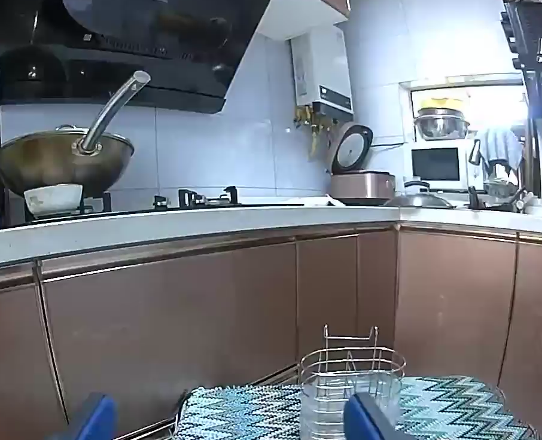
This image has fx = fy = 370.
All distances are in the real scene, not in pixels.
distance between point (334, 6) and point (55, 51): 42.1 inches
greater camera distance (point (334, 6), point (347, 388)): Point (334, 6)
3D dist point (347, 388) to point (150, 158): 39.5 inches
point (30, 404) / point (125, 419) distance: 6.9 inches
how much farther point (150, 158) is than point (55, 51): 15.3 inches
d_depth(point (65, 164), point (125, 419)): 4.1 inches
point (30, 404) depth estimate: 15.7 inches
